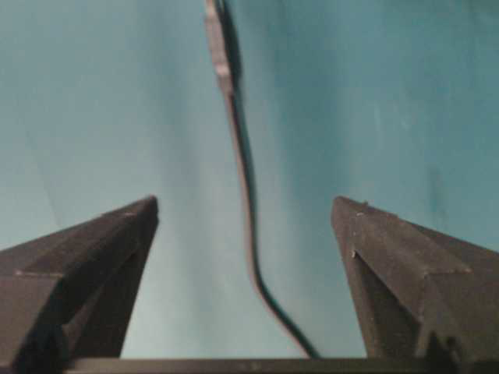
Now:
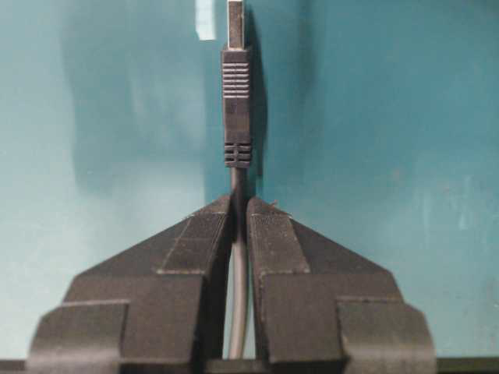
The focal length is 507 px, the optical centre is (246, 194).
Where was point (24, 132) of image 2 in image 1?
[111, 78]
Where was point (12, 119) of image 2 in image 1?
[104, 70]
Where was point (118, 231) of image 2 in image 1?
[169, 140]
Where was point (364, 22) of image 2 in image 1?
out of view
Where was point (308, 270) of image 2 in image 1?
on the gripper
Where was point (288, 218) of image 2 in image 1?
on the gripper
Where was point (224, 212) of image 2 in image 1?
on the gripper
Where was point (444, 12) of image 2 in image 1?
out of view
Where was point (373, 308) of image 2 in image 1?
on the gripper
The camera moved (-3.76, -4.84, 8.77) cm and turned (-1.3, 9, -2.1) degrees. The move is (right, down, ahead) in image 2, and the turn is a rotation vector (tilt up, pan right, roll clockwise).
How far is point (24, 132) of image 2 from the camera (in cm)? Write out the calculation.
In image 1: (111, 78)
Lens distortion: small
Without the rotation = (111, 78) rotated by (1.3, -9, 2.1) degrees = (25, 52)
Parallax in y = 52 - 132 = -80 px
Pixels from centre = 52 - 194 = -142 px
Depth = (focal length * move down - pixels from centre * move ahead) / parallax = (507 * (-4.84) - (-142) * 8.77) / (-80) = (-2453.88 - (-1245.34)) / (-80) = -1208.54 / (-80) = 15.1 cm
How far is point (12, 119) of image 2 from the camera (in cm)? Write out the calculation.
In image 1: (104, 70)
Lens distortion: small
Without the rotation = (104, 70) rotated by (1.3, -9, 2.1) degrees = (18, 43)
Parallax in y = 43 - 119 = -76 px
Pixels from centre = 43 - 194 = -151 px
Depth = (focal length * move down - pixels from centre * move ahead) / parallax = (507 * (-4.84) - (-151) * 8.77) / (-76) = (-2453.88 - (-1324.27)) / (-76) = -1129.61 / (-76) = 14.9 cm
